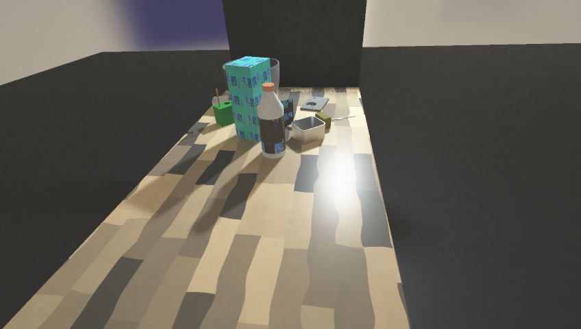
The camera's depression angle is 34 deg.
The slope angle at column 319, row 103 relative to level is 0 deg.
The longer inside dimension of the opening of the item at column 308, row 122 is 3.2 inches.
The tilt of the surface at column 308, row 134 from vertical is 0 deg.
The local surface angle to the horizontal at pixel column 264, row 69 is 90 deg.
